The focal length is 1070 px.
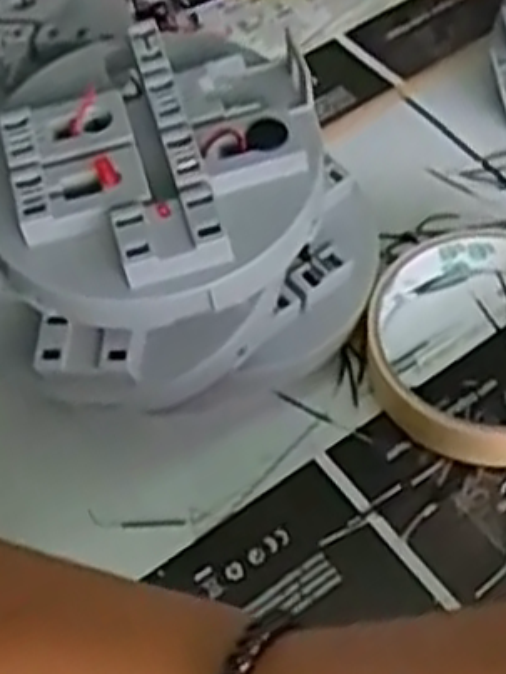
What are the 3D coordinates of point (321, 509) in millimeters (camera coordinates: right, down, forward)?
(21, 54, 336)

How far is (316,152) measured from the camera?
1.035 feet

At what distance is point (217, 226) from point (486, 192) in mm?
152

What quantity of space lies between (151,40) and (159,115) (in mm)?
32

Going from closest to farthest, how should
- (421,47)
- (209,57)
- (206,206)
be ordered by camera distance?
(206,206), (209,57), (421,47)

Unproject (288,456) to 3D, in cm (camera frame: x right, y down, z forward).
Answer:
(1.1, 3.8, 34.6)

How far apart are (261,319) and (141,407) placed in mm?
45

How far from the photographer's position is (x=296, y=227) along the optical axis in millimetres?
304

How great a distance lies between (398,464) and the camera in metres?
0.34

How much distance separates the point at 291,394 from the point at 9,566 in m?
0.13

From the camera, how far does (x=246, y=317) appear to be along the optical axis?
1.026ft

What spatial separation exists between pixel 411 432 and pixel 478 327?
0.05 m

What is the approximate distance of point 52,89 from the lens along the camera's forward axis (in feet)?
1.09

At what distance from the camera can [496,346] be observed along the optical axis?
365 mm

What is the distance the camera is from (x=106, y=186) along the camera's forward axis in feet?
1.01

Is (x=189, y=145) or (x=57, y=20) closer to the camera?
(x=189, y=145)

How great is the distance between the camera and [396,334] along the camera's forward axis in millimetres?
371

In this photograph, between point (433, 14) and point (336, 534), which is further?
point (433, 14)

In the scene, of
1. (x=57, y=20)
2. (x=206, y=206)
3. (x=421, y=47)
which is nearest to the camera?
(x=206, y=206)

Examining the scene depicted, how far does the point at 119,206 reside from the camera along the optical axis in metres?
0.30

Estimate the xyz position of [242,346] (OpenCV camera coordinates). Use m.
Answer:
(-0.003, 0.003, 0.321)

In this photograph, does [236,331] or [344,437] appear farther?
[344,437]

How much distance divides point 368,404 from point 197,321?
0.08m
